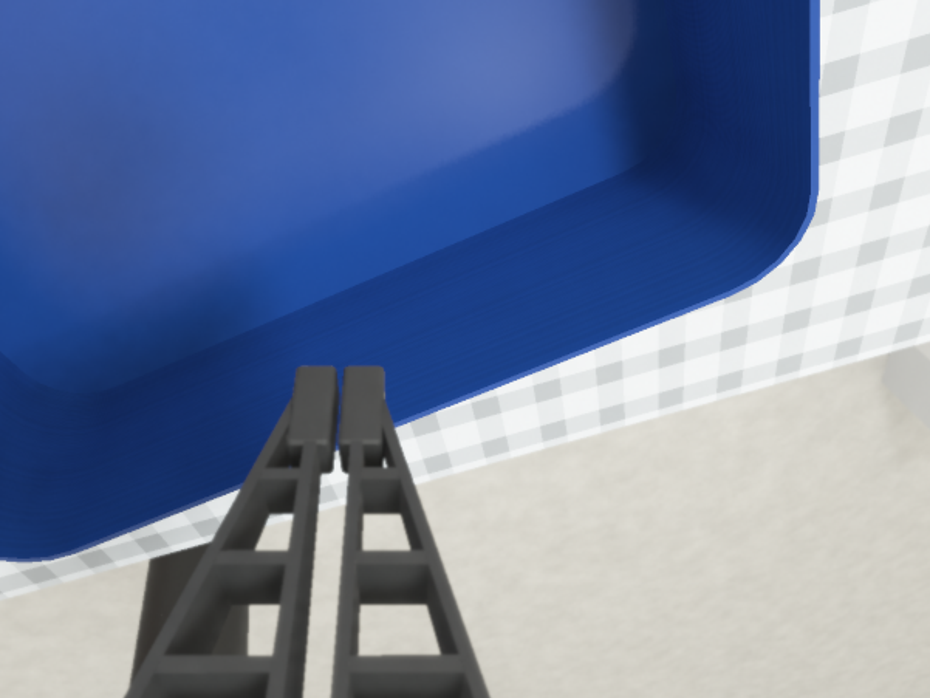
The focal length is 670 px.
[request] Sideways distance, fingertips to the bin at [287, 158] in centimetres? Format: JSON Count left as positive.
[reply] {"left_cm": 2.6}
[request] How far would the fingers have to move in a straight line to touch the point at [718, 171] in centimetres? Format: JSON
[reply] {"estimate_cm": 14.6}
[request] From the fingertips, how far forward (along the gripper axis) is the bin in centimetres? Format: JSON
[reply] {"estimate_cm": 11.2}
